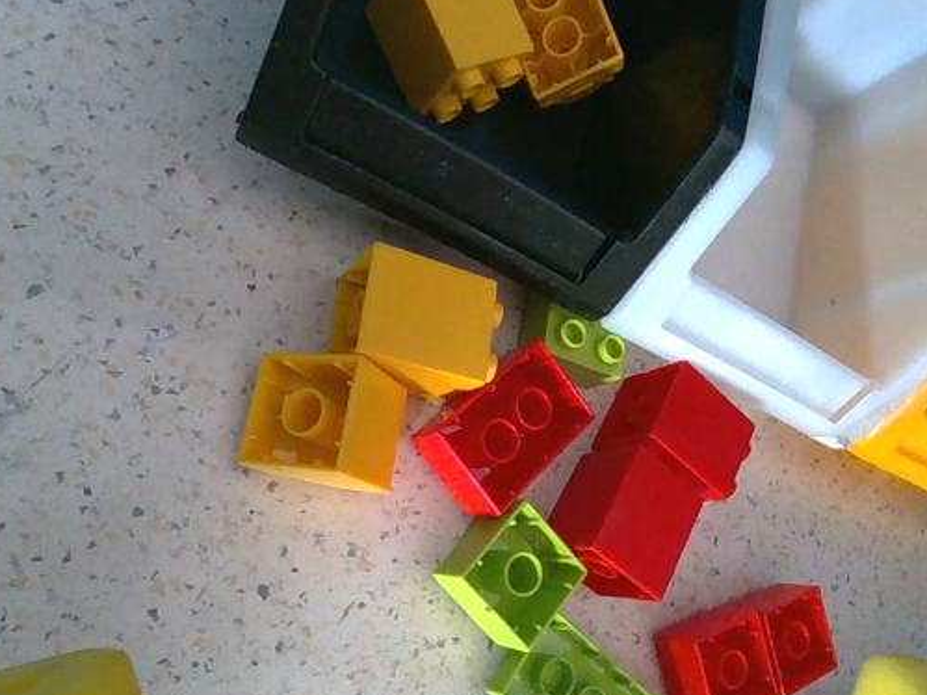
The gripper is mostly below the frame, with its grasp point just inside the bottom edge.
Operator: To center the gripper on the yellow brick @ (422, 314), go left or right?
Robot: My answer: left.
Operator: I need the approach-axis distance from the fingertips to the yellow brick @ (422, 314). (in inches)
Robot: Approx. 4.8 in.
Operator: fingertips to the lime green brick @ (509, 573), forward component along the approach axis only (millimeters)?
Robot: The lime green brick @ (509, 573) is 107 mm ahead.
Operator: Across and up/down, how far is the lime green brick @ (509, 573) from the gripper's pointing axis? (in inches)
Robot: The sideways and vertical offset from the gripper's axis to the lime green brick @ (509, 573) is 0.2 in to the right and 2.6 in down.
